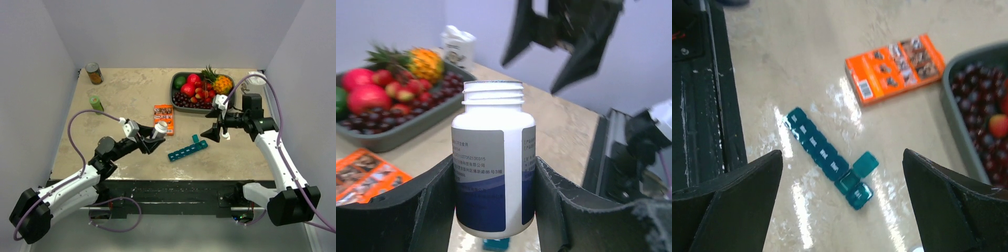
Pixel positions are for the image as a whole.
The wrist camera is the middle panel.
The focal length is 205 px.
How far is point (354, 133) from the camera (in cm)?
35.1
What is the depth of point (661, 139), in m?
0.384
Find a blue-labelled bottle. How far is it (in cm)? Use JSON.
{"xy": [492, 157], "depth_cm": 10.1}
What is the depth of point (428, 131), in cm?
47.6
